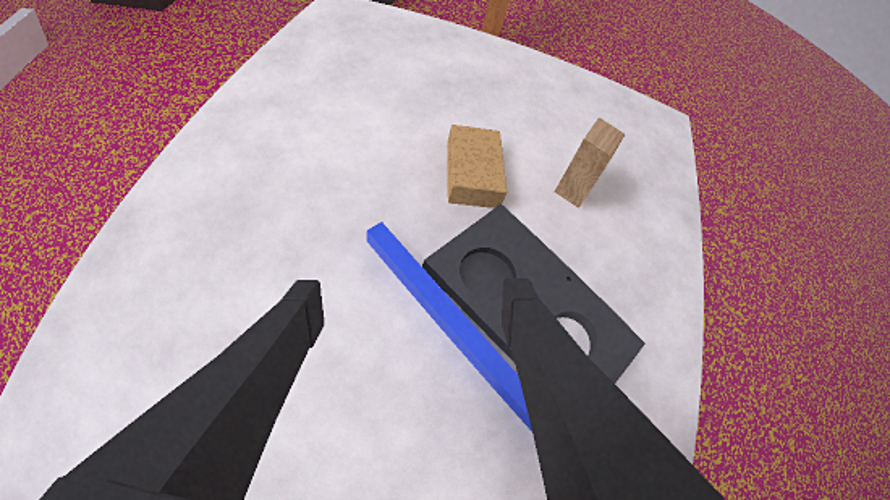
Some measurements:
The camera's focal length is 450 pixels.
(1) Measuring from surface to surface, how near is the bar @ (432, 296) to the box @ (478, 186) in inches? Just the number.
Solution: 2.4
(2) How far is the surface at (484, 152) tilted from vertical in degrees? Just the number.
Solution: 90
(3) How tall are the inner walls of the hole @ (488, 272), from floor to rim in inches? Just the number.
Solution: 0.3
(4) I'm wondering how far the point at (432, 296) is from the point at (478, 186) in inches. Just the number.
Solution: 4.0
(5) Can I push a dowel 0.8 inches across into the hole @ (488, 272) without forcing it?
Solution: yes
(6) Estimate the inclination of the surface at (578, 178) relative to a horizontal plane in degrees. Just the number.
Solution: 90
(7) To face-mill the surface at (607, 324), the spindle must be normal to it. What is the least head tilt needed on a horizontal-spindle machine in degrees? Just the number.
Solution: 90
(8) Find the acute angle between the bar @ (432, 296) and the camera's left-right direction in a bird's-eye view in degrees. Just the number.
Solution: 49
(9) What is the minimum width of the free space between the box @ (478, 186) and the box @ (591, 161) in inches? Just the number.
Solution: 2.1
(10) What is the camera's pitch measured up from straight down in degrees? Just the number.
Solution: 33
